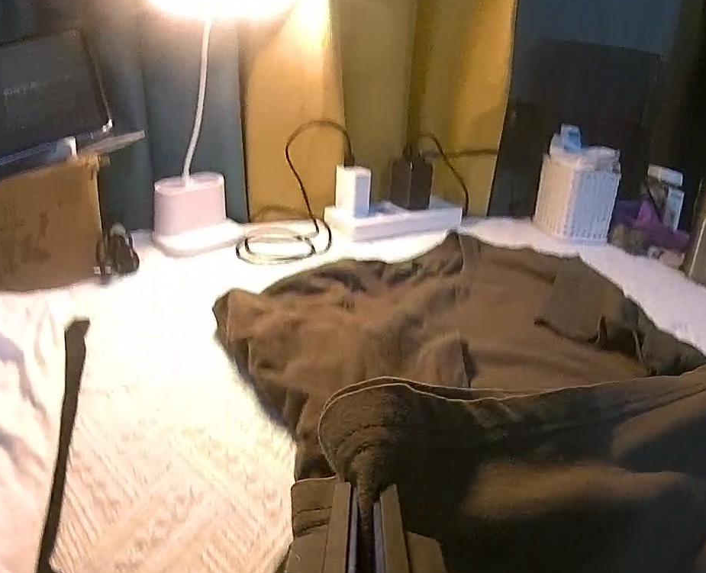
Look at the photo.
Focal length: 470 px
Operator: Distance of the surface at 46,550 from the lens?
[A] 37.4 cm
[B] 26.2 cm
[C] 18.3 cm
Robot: C
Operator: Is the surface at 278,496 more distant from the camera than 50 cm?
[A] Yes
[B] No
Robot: B
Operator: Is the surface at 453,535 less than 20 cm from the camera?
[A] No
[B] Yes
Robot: B
